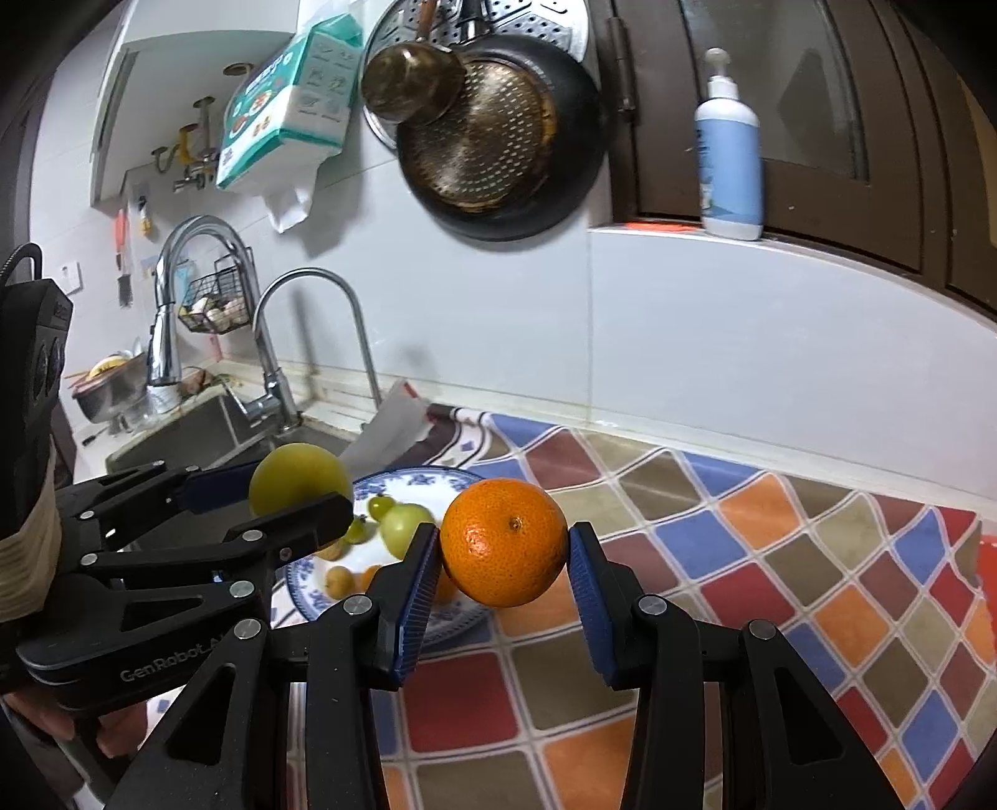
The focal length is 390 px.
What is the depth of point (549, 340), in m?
0.39
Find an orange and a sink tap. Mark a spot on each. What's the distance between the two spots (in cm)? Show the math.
Orange: at (503, 533), depth ≈ 10.6 cm
Sink tap: at (278, 389), depth ≈ 55.2 cm
Offset across the image ≈ 38.1 cm
Depth offset = 55.2 − 10.6 = 44.6 cm
Straight-line distance = √(offset across the image² + depth offset²) = √(38.1² + 44.6²) = 58.7 cm
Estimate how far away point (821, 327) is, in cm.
23.9
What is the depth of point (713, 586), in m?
0.26
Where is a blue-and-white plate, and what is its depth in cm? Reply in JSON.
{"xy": [430, 488], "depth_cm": 38.6}
